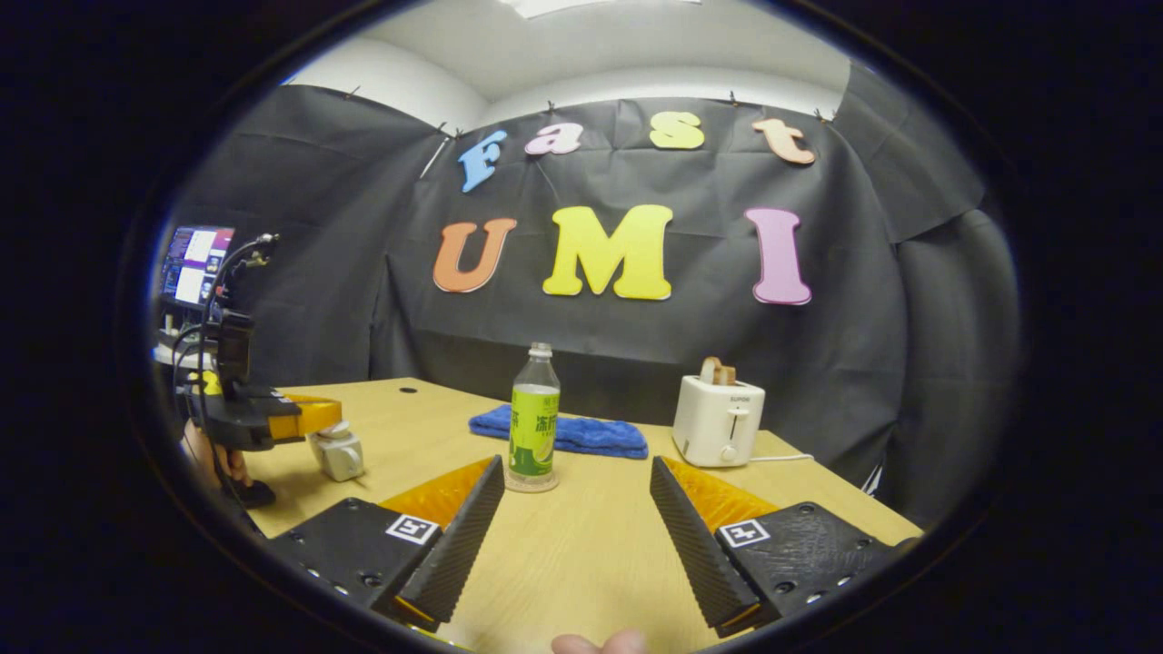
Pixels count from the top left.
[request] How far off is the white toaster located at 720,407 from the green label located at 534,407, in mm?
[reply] about 297 mm
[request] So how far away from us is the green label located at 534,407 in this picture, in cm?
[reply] about 33.8 cm
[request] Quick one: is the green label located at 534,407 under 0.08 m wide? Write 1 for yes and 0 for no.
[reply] 1
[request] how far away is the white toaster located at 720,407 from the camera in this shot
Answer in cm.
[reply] about 42.4 cm
